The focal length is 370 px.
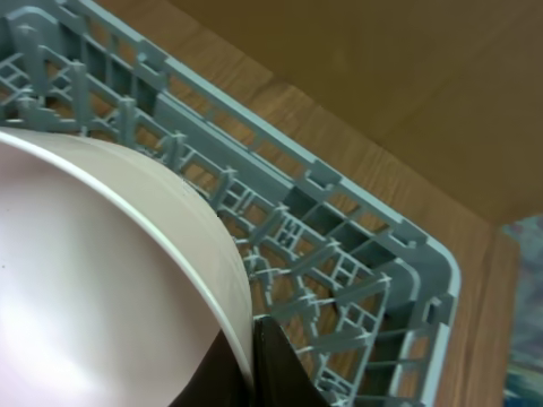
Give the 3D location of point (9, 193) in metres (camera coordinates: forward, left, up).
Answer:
(0.113, 0.085, 0.003)

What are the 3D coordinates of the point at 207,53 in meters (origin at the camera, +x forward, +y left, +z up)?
(0.477, 0.085, 0.197)

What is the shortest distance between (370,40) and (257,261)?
0.901 ft

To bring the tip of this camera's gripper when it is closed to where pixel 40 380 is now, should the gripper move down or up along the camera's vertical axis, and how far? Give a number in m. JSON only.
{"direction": "down", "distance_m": 0.028}

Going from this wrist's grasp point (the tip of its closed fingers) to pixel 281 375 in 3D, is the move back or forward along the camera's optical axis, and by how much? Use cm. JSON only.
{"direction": "back", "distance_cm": 3.1}

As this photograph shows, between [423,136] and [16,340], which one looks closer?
[16,340]

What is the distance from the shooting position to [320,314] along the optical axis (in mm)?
368

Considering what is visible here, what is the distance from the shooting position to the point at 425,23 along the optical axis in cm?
37.4

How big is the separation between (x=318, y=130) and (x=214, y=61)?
0.536 feet

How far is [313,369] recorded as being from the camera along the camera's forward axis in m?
0.332

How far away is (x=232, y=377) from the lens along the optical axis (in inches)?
2.51

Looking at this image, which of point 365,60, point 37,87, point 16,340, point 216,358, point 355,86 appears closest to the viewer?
point 216,358

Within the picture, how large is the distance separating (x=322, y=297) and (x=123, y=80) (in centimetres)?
29.9

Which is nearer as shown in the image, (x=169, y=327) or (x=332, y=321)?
(x=169, y=327)

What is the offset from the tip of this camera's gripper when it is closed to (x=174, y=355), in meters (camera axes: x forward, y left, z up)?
(0.033, 0.028, -0.019)

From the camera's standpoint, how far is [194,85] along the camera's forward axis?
12.61 inches

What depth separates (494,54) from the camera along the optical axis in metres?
0.368

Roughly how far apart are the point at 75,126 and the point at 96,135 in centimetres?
2.5

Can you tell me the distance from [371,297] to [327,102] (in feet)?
0.848

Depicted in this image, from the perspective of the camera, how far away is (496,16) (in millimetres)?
345

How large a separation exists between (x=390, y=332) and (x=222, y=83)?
34.4 centimetres

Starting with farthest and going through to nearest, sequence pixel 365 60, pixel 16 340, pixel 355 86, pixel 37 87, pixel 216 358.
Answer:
pixel 355 86, pixel 365 60, pixel 37 87, pixel 16 340, pixel 216 358

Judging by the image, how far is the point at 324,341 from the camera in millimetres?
328

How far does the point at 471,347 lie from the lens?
16.61 inches

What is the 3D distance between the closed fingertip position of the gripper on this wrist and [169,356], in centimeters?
5.0

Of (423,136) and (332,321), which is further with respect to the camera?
(423,136)

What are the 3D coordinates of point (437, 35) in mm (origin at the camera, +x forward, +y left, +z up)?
(379, -167, 170)
